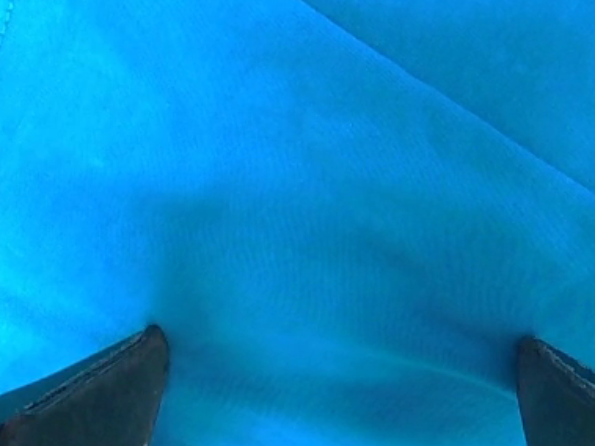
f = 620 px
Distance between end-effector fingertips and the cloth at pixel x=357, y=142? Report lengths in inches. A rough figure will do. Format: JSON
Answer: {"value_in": 2}
